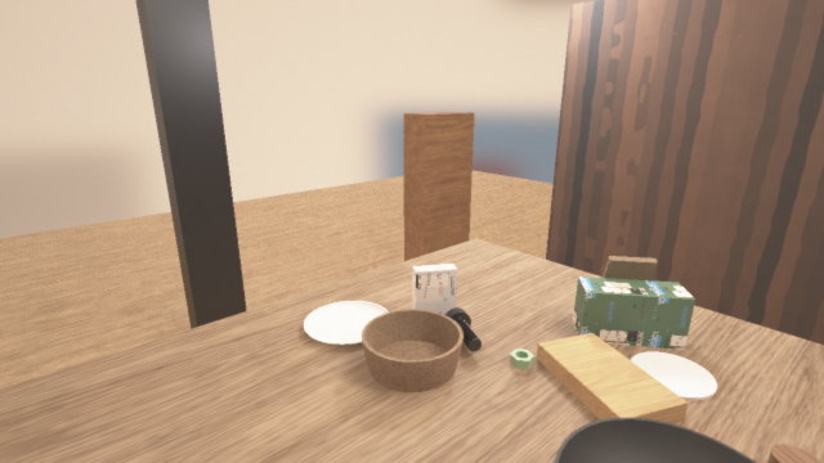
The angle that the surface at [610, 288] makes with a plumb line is 88°.
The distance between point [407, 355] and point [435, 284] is 10.8 centimetres.
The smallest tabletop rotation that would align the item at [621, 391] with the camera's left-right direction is 72°.
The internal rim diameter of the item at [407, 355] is 11.9 centimetres.
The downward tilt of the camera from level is 17°.
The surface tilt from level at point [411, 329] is 79°.
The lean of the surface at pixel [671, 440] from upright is 30°.
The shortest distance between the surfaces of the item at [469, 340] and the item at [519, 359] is 3.8 centimetres.
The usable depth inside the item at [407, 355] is 4.3 centimetres.
